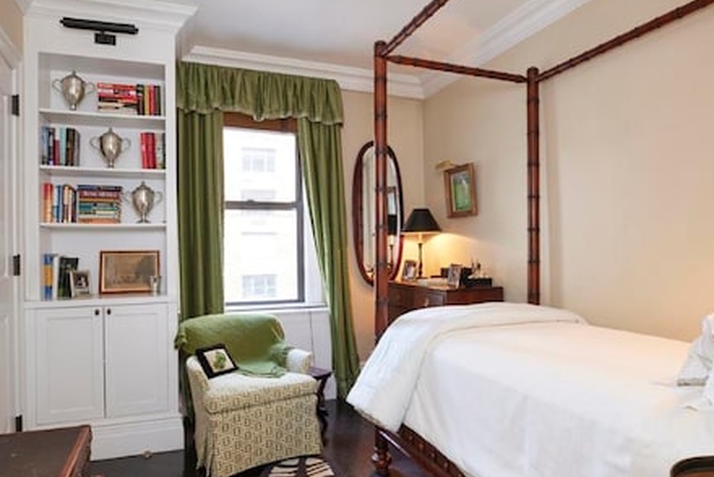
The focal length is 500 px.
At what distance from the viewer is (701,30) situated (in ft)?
7.51

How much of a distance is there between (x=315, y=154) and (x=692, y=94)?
2.48 metres

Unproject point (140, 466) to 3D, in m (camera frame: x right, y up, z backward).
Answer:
(-1.22, -1.28, -2.78)

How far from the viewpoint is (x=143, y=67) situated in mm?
3188

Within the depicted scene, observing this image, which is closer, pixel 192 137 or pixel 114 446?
pixel 114 446

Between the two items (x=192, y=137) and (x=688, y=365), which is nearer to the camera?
(x=688, y=365)

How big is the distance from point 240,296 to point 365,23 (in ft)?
7.21

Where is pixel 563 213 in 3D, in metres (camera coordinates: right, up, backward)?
(1.25, 0.15, -3.05)

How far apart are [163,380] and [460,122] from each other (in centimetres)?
283

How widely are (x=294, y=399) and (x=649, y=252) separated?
6.61 ft

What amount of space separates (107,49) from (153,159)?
0.70 m

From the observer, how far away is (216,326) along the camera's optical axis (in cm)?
317

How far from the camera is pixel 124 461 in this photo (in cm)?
285

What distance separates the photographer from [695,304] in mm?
2307

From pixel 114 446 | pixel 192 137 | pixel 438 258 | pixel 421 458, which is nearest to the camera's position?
pixel 421 458

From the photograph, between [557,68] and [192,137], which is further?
[192,137]

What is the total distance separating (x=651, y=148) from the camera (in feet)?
8.25

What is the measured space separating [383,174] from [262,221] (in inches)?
63.0

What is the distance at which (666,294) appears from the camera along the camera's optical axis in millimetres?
2436

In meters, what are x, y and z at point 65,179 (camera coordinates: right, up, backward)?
(-1.87, 0.38, -3.19)

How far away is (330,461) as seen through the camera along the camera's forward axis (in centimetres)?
279

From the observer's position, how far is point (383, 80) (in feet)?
9.03

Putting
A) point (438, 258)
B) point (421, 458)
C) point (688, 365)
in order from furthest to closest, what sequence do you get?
1. point (438, 258)
2. point (421, 458)
3. point (688, 365)
